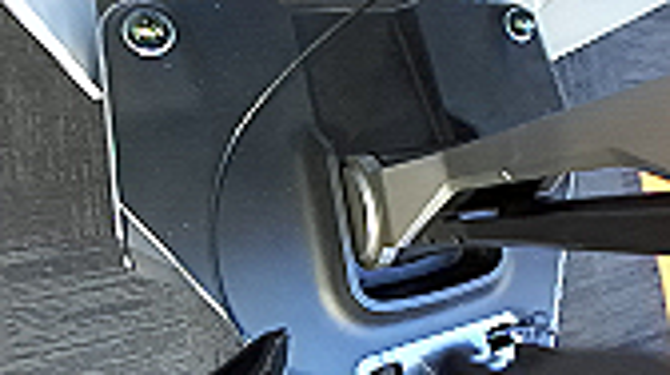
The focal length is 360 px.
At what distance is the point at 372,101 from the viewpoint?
0.511 m

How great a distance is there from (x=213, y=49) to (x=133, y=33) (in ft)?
0.279

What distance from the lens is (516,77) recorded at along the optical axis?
1.832 feet

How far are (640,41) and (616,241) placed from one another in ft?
4.312

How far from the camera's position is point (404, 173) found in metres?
0.299

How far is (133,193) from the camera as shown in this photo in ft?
1.221

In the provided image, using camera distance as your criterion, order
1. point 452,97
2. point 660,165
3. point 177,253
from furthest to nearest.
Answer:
point 452,97 > point 177,253 > point 660,165

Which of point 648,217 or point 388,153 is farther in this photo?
point 388,153

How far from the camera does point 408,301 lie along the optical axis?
40.3 cm

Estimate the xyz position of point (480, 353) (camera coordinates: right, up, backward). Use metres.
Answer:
(0.186, -0.192, -0.440)

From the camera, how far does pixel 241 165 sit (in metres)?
0.409

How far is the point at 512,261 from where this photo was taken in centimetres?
48.2

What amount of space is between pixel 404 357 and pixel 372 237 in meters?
0.165

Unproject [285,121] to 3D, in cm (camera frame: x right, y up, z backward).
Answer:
(-5.5, 9.2, -43.6)

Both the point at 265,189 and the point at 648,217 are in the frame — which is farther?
the point at 265,189

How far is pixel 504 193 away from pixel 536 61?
0.398 meters

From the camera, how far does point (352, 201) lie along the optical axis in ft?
1.234

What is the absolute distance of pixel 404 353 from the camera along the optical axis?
0.412m

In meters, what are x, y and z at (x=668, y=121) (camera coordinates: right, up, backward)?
(0.137, 0.031, -0.144)

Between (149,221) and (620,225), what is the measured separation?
0.386 meters

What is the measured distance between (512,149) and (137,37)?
1.315 ft

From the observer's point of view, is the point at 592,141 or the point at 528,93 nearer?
the point at 592,141

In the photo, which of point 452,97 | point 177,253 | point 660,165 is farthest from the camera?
point 452,97
